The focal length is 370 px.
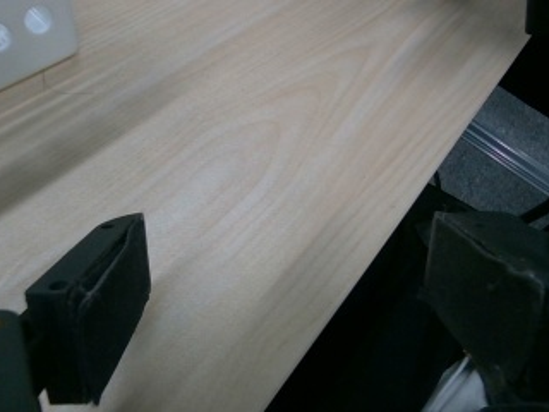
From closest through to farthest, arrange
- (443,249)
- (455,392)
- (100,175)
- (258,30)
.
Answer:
(443,249) < (100,175) < (258,30) < (455,392)

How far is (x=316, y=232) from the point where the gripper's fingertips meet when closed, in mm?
23

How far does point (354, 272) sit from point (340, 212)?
0.077ft

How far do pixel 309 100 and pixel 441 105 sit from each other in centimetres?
6.9

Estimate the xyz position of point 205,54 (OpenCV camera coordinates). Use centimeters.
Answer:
(-3.1, -6.7, 16.4)

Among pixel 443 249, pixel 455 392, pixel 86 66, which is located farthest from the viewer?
pixel 455 392

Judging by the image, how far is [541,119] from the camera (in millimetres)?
1313

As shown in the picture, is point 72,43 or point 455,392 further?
point 455,392

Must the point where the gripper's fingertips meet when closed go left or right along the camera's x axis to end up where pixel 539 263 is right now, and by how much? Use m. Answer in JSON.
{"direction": "right", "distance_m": 0.042}

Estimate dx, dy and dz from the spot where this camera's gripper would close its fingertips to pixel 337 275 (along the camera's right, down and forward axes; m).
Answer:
(0.017, 0.016, 0.015)

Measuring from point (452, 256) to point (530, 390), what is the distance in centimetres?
2.8

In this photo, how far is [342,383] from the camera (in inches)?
7.41

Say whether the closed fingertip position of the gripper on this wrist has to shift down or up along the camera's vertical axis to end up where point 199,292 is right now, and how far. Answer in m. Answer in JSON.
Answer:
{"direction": "down", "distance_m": 0.019}

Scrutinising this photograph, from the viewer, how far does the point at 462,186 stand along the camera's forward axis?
108.3 centimetres

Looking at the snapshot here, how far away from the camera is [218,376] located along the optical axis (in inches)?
4.14

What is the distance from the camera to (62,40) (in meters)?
0.135

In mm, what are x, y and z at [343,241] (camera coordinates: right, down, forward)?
(25, 13, 136)

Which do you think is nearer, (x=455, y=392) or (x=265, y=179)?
(x=265, y=179)

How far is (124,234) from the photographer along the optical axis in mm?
80

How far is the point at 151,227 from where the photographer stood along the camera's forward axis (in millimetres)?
121

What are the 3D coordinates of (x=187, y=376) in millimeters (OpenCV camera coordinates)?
(-24, 48, 103)

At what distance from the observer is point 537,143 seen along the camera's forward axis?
4.091 ft

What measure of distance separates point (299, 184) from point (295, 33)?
88mm

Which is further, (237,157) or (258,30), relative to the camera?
(258,30)

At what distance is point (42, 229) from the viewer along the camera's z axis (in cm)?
11.2

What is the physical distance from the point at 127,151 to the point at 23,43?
0.050 meters

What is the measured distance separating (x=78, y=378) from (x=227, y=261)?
64 mm
